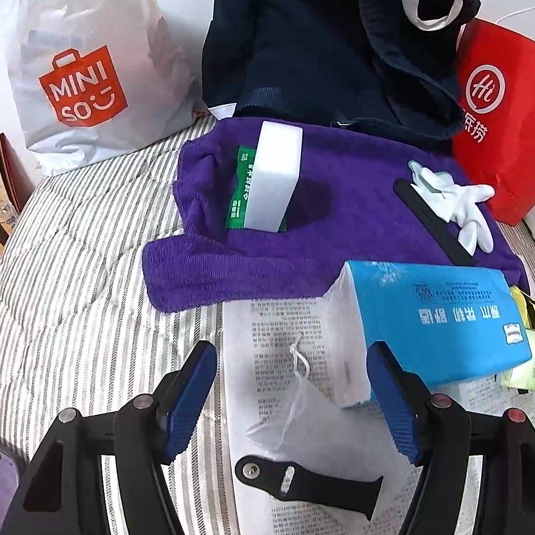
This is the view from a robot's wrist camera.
If a grayscale depth render shows close things white and distant things black, which would be whiter, the white sponge or the green packet located at (246, 155)?
(A) the white sponge
(B) the green packet
A
Suppose a cable pulls the white sponge and the green packet located at (246, 155) toward the lens at the same speed. Does the white sponge arrive first?
(A) no
(B) yes
B
